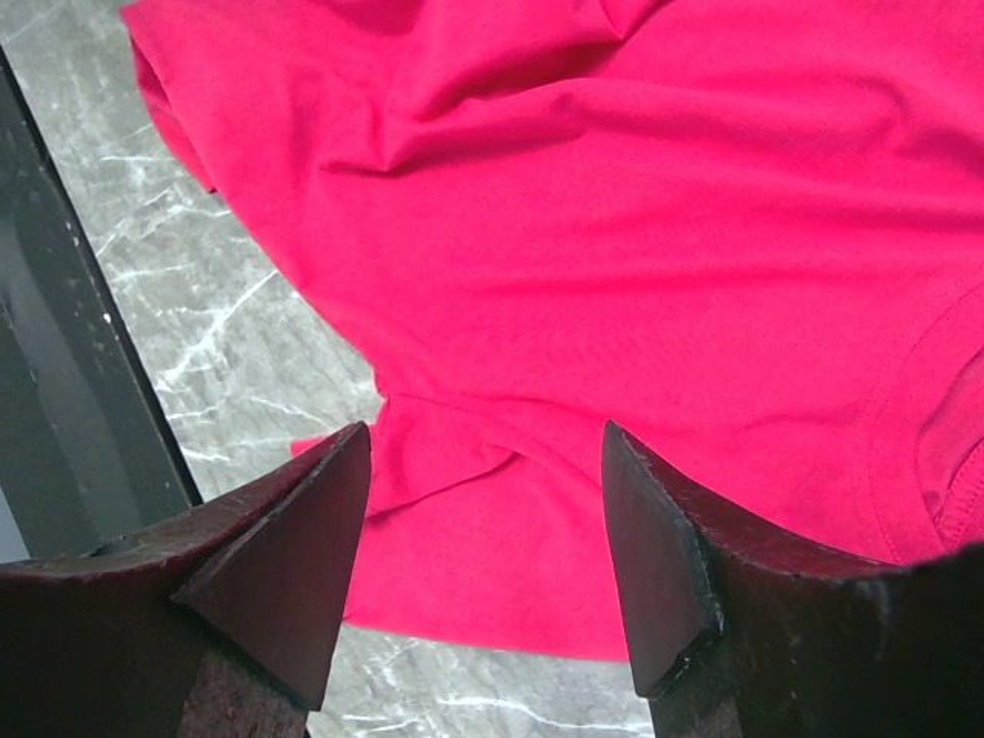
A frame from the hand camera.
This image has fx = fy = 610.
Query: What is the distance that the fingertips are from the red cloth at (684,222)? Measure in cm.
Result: 17.8 centimeters
